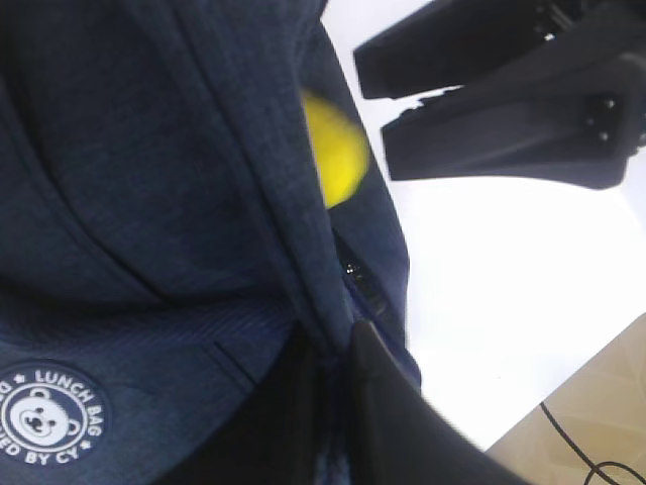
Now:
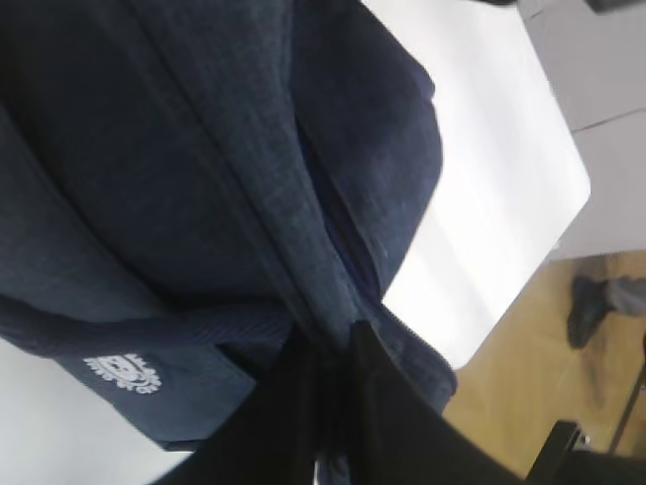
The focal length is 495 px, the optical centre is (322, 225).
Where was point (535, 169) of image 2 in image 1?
out of view
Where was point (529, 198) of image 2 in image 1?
out of view
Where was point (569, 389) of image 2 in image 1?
out of view
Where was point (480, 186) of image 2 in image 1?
out of view
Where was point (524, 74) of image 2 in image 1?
out of view
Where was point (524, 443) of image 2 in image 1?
out of view
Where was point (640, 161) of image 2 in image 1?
out of view
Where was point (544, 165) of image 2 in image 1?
out of view
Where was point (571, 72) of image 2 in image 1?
out of view
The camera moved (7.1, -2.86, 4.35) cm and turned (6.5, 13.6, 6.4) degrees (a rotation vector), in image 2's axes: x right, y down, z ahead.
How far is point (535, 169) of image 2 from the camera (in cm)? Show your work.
In image 1: out of view, so can't triangulate
Estimated depth ≈ 66.8 cm
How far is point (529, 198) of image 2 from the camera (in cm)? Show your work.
In image 1: out of view, so can't triangulate
Estimated depth ≈ 64.8 cm
